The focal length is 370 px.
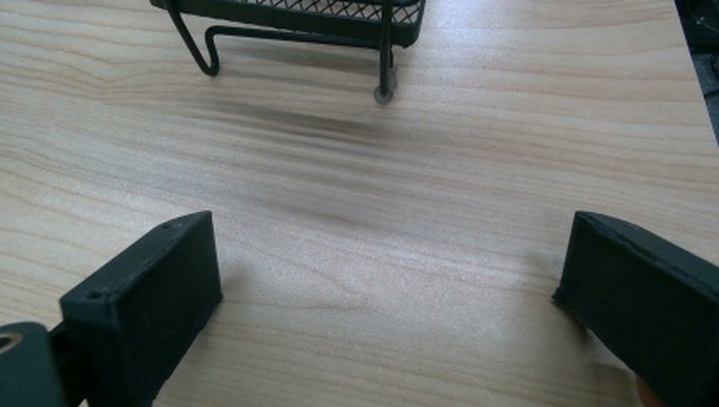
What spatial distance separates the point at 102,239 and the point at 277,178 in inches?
2.03

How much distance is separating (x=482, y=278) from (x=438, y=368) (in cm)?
2.6

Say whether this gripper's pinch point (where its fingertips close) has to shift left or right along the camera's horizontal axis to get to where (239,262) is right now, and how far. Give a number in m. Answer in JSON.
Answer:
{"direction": "left", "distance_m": 0.041}

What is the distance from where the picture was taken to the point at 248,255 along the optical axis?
0.101m

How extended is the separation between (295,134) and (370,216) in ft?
0.124

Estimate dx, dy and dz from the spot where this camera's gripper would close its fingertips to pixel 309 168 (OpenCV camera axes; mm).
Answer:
(-24, -17, 2)

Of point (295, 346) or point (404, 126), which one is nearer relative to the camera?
point (295, 346)

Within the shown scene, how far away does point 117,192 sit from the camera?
0.362 ft

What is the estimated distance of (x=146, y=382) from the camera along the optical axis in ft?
0.200

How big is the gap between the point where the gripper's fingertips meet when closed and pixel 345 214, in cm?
1.4

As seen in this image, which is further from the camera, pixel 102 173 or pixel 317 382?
pixel 102 173

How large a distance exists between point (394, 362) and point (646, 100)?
0.124 metres

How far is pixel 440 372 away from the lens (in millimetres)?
87

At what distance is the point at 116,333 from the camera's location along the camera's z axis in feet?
0.180

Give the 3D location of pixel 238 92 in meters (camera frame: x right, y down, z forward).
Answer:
(-0.042, -0.039, 0.129)

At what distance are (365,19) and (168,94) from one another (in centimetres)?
7.6

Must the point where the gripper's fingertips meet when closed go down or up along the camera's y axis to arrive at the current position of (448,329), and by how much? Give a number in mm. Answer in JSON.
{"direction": "down", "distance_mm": 25}

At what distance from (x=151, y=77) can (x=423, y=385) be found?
0.134 m

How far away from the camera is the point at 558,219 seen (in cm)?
10.6

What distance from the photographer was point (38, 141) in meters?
0.119

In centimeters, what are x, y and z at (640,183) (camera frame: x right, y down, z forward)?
(8.6, -0.6, 11.1)

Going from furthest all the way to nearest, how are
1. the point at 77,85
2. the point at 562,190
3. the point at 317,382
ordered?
the point at 77,85 → the point at 562,190 → the point at 317,382

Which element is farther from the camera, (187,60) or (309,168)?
(187,60)

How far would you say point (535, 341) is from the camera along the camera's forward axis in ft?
0.297

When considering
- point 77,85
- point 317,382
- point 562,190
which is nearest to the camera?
point 317,382

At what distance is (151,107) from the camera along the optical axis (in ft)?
0.412

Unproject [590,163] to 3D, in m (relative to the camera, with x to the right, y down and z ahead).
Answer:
(0.073, -0.012, 0.114)
